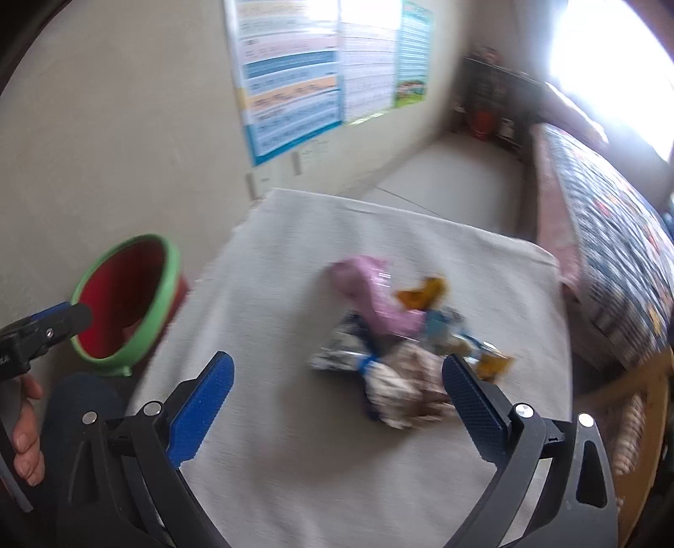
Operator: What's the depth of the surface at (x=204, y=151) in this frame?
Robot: About 47.4 cm from the camera.
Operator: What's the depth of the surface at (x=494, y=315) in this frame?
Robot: About 29.2 cm from the camera.
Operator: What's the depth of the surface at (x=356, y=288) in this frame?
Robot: About 27.4 cm from the camera.
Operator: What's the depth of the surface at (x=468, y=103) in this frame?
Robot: About 161.0 cm from the camera.
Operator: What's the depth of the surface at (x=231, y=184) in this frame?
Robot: About 58.9 cm from the camera.
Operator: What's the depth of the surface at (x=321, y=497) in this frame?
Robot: About 18.2 cm from the camera.
